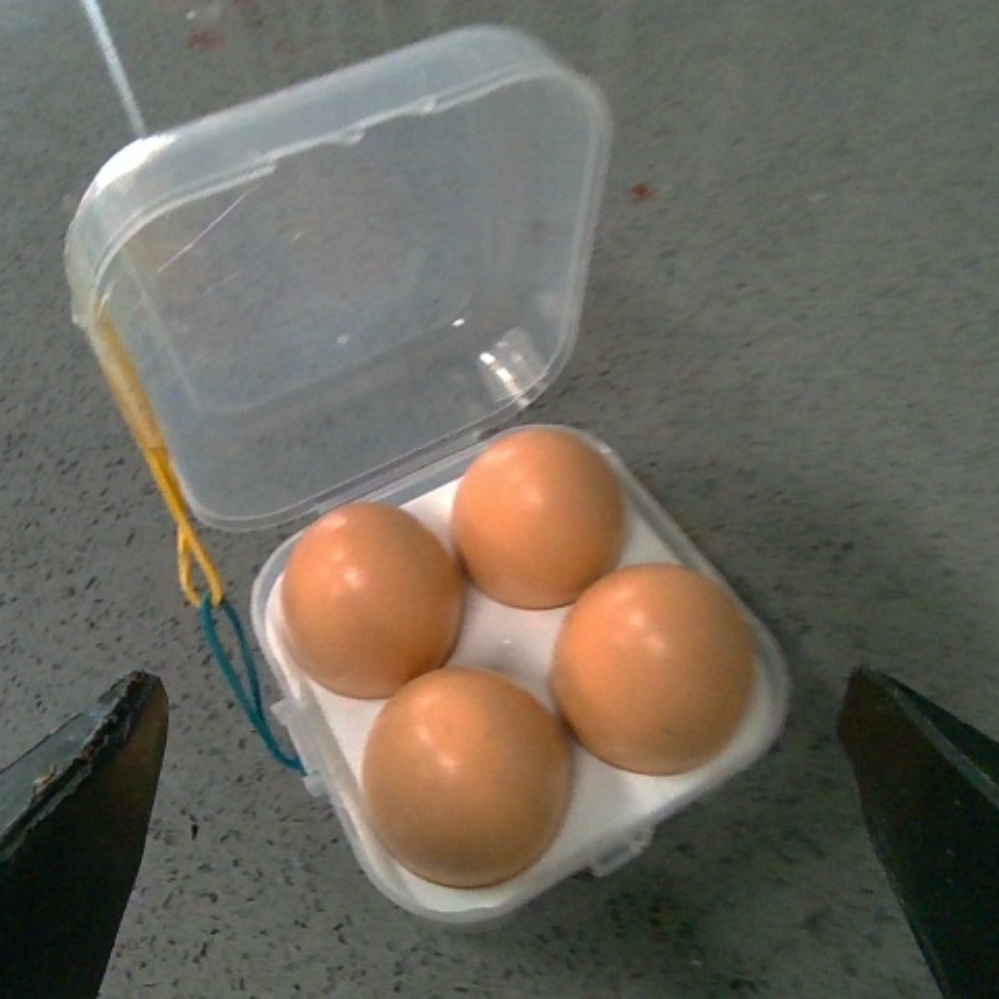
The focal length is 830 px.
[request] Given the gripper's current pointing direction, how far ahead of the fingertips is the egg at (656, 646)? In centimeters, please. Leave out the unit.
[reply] 5.0
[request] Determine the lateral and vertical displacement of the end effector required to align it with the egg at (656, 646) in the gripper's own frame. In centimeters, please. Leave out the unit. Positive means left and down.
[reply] -3.8, 3.4
